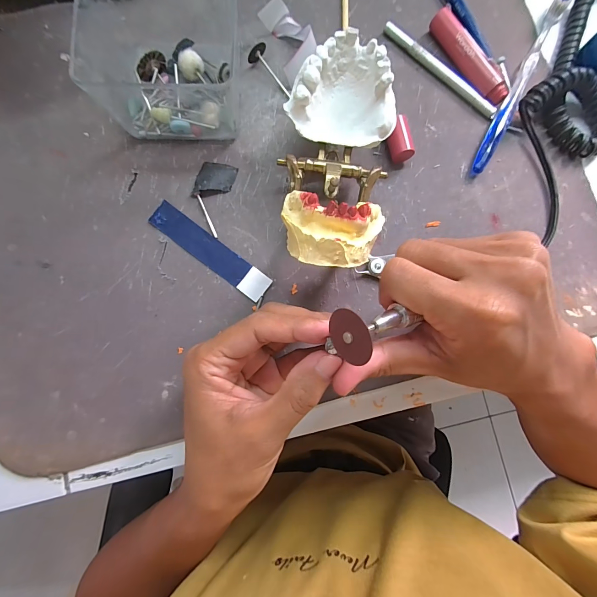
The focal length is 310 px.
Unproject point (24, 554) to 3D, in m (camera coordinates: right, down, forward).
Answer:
(-0.398, 0.372, 0.448)

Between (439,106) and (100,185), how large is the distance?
0.913ft

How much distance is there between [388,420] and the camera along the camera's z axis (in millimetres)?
482

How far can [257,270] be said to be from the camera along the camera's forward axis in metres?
0.233

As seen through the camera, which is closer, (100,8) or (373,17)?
(100,8)

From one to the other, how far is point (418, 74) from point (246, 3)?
0.154 meters

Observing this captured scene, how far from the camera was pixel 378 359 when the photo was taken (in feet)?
0.500

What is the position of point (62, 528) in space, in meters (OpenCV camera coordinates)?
(-0.382, 0.372, 0.499)

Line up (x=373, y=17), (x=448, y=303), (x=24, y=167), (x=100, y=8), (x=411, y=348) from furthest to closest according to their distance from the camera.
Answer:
1. (x=373, y=17)
2. (x=24, y=167)
3. (x=100, y=8)
4. (x=411, y=348)
5. (x=448, y=303)

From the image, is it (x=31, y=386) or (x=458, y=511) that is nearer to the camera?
(x=31, y=386)

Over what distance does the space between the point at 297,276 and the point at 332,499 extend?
0.699 feet

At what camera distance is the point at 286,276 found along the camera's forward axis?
235 mm

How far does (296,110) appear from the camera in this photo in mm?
203

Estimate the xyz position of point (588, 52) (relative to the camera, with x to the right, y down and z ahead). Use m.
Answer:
(0.234, -0.198, 0.249)

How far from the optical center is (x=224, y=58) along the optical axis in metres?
0.242

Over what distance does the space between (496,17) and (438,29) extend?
0.063m

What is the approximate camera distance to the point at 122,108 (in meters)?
0.224

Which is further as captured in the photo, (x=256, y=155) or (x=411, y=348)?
(x=256, y=155)

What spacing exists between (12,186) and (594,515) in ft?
1.696

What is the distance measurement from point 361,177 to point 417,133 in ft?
0.259

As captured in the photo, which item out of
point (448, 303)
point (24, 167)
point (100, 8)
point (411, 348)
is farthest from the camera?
point (24, 167)

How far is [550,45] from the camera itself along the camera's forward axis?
0.895 ft

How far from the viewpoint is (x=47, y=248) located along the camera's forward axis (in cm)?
23.0
